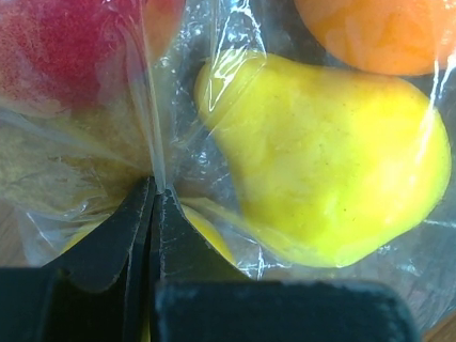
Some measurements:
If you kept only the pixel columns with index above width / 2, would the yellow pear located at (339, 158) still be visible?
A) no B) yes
B) yes
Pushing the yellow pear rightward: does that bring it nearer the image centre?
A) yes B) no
B) no
